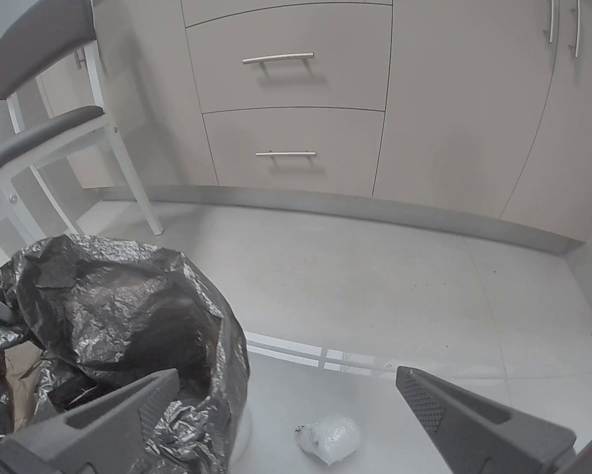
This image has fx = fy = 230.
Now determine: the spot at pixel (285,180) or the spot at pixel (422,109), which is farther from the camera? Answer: The spot at pixel (285,180) lies farther out.
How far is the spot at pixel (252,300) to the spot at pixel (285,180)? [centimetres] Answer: That's roughly 33.1cm.
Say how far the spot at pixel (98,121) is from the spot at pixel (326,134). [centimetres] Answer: Best guess: 54.2cm.
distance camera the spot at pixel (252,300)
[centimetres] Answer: It's roughly 49.6cm from the lens.
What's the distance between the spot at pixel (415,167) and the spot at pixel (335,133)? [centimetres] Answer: 20.7cm or so.
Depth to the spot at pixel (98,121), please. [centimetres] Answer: Estimated at 39.6cm.
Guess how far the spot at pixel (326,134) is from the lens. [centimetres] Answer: 52.2cm or so.
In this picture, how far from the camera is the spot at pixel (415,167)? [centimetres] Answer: Somewhere near 51.6cm.
